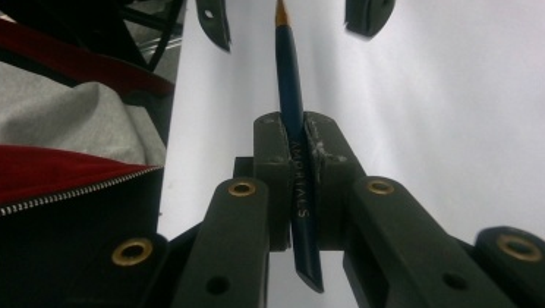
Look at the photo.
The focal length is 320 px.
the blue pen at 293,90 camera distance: 10.6 centimetres.
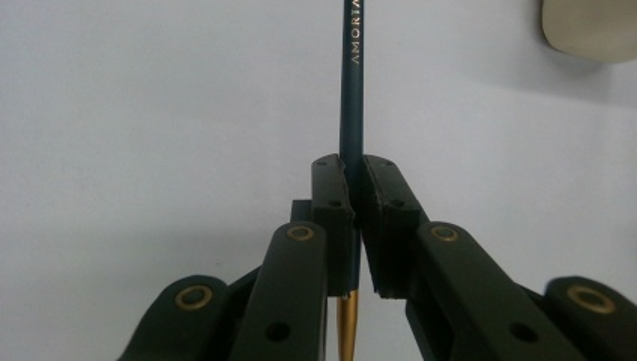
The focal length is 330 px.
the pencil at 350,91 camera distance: 10.5 centimetres.
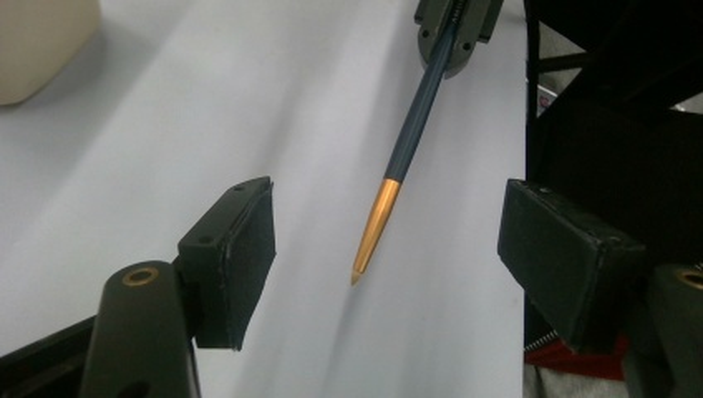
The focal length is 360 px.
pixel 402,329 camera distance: 19.7 centimetres.
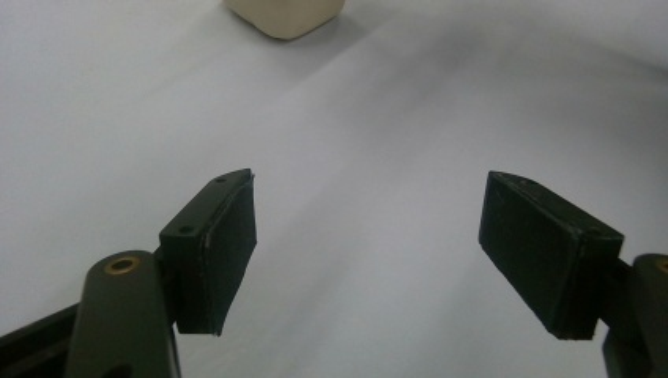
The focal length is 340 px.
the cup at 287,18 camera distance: 23.4 centimetres.
